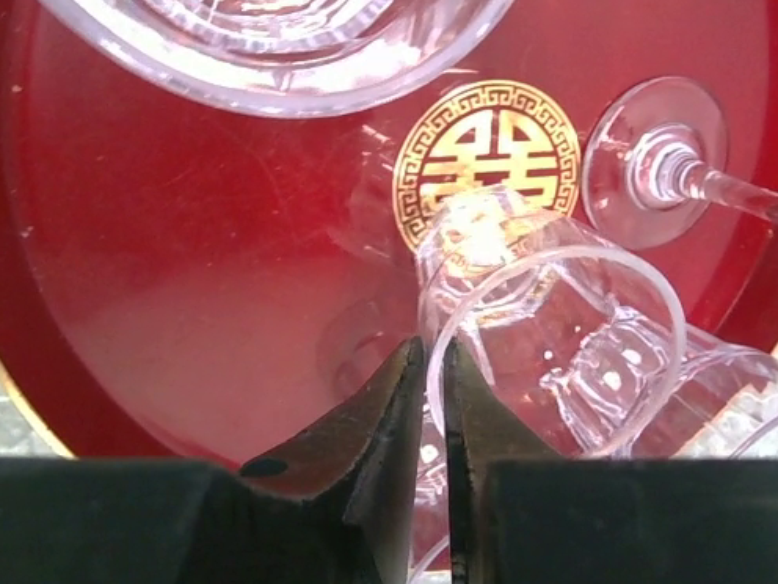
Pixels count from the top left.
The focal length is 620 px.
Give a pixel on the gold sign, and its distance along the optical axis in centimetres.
(485, 162), 21 cm
